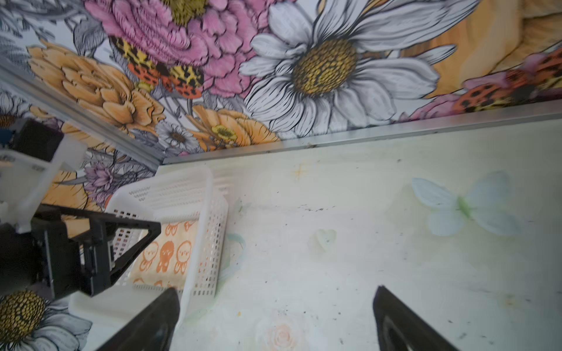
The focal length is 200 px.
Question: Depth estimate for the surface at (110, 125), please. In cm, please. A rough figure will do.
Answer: About 58 cm

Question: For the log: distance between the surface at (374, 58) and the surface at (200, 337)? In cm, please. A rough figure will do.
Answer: About 51 cm

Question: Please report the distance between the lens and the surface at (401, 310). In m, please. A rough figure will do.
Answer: About 0.07 m

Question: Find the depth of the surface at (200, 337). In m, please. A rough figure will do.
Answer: About 0.36 m

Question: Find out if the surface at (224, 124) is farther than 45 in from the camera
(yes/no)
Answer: No

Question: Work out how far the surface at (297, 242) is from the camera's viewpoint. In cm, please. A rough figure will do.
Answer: About 35 cm

